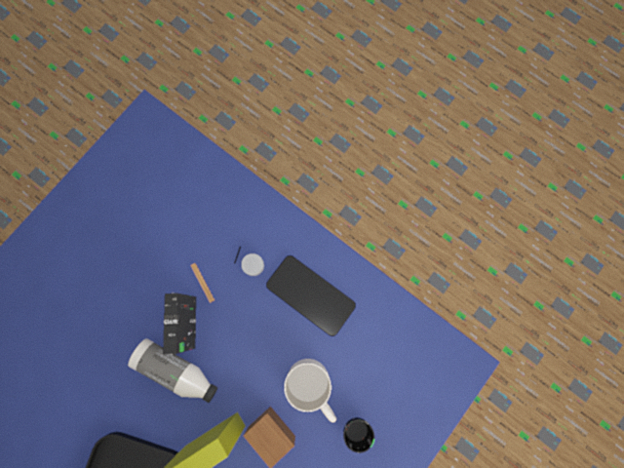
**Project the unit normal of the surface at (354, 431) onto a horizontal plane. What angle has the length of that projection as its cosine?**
90°

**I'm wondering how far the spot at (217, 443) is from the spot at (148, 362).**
0.219m

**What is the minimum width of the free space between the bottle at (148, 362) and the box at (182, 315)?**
0.011m

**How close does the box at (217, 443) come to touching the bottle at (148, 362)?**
0.041m

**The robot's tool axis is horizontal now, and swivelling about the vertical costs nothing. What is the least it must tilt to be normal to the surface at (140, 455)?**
90°

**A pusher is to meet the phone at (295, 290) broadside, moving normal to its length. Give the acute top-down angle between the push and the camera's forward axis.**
36°

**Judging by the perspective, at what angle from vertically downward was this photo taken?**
10°

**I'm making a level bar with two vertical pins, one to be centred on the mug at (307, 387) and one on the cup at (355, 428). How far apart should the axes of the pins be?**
0.120m

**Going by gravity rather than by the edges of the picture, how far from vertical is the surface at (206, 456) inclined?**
90°

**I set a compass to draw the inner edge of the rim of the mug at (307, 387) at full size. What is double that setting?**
0.073m

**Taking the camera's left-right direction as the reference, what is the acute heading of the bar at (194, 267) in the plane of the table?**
61°

